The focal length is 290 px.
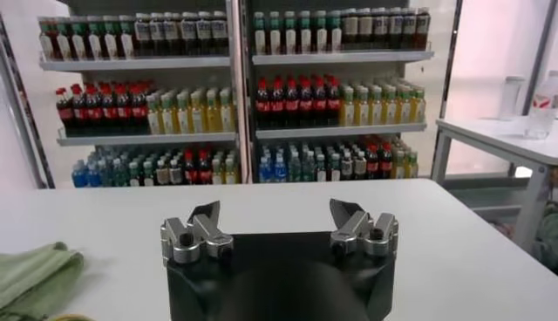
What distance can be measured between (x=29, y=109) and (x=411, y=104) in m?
1.825

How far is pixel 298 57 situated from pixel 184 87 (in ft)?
2.394

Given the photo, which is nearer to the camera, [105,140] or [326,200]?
[326,200]

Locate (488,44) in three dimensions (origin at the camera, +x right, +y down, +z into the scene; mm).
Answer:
(1438, -835, 1995)

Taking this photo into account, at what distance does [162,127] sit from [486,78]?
221.4cm

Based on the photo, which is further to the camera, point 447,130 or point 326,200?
point 447,130

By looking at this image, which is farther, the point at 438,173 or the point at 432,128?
the point at 432,128

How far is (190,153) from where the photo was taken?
1.533 metres

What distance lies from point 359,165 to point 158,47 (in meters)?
1.156

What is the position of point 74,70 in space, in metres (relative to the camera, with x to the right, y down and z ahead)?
(-0.983, -0.443, 1.355)

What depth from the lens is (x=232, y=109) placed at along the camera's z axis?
1450 mm

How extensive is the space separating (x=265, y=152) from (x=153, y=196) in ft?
3.394

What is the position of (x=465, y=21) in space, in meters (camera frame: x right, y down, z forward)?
(1.234, -0.961, 1.932)

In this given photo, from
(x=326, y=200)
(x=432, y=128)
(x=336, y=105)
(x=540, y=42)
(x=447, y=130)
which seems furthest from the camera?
(x=540, y=42)

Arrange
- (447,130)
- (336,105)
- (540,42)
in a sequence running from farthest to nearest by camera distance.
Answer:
(540,42) > (336,105) > (447,130)

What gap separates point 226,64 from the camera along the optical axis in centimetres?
139.7

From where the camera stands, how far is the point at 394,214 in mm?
535

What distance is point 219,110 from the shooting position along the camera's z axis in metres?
1.449

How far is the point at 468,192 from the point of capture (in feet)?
7.505

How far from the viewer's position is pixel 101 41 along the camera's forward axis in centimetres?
134.9

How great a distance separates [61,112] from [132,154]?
0.380 m

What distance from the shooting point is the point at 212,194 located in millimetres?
627

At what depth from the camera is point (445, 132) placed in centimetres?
130.1
